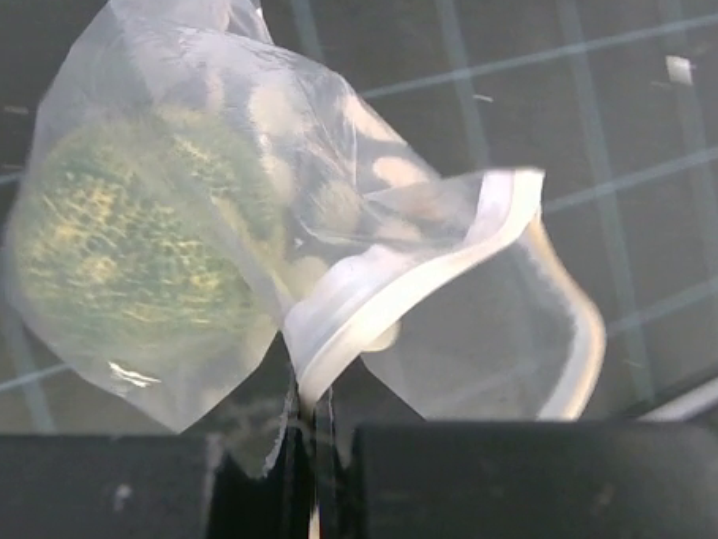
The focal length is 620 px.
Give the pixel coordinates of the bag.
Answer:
[215, 109]

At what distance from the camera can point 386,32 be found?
40.9cm

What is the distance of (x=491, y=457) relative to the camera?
0.110ft

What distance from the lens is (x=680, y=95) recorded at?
0.52 m

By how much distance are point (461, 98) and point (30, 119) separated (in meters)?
0.28

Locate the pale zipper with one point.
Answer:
(408, 286)

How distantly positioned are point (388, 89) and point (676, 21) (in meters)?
0.27

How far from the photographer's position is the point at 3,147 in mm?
323

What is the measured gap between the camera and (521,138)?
1.494ft

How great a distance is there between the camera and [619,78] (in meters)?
0.49

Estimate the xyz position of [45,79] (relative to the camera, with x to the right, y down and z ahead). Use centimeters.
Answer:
(-17.2, -10.4, 32.8)

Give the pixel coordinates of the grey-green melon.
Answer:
(128, 252)

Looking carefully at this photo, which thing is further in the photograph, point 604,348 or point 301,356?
point 604,348

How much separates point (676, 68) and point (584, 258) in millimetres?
180

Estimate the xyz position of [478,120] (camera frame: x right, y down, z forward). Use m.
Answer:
(0.084, -0.105, 0.440)

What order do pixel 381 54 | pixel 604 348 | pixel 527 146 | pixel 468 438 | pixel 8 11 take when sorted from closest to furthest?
pixel 468 438, pixel 8 11, pixel 381 54, pixel 527 146, pixel 604 348

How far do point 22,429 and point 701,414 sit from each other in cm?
51.0

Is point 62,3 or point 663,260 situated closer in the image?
point 62,3

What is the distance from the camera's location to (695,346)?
539 mm

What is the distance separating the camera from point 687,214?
1.726ft
